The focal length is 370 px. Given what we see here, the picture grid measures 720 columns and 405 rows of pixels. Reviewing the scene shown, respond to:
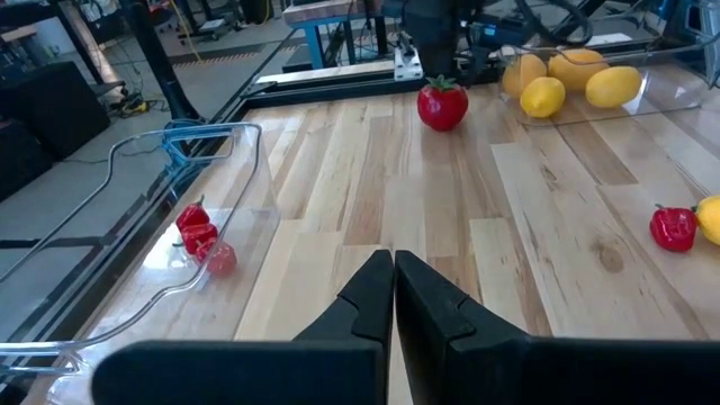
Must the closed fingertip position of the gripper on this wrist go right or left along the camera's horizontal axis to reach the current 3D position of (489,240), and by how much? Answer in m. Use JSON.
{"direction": "right", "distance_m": 0.109}

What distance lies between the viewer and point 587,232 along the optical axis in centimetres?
32.7

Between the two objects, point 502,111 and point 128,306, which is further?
point 502,111

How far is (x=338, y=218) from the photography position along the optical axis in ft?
1.30

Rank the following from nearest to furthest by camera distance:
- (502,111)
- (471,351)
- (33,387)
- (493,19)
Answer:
(471,351)
(33,387)
(493,19)
(502,111)

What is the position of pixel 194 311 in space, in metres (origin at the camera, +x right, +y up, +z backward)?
(-0.150, -0.094, -0.323)

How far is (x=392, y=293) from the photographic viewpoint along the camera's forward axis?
0.08 m

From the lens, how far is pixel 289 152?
532 mm

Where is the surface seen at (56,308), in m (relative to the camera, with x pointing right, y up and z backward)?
(-0.278, -0.094, -0.327)

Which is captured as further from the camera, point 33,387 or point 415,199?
point 415,199

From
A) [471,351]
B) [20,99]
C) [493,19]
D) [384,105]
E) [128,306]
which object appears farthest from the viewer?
[20,99]

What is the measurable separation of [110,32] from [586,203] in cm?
464.5

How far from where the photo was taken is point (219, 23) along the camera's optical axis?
4.92m

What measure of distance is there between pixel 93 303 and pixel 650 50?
2.662 ft

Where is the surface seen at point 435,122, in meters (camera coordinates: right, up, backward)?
(0.100, 0.114, -0.496)

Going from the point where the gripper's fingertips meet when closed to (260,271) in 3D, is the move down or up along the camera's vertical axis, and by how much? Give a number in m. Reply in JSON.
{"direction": "down", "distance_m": 0.045}

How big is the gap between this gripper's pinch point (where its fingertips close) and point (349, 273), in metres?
0.23

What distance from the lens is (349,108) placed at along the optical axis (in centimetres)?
62.3

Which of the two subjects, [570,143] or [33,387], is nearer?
[33,387]

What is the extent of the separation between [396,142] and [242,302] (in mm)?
297

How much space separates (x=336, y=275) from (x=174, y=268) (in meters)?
0.17

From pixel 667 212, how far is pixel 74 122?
12.125 ft

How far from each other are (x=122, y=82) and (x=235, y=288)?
13.562 ft

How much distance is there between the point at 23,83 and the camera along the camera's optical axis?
2.55 metres

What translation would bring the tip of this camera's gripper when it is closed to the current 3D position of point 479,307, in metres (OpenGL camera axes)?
(0.012, -0.001, 0.040)

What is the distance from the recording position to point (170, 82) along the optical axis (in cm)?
281.6

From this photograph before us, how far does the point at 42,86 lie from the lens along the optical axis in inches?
104.84
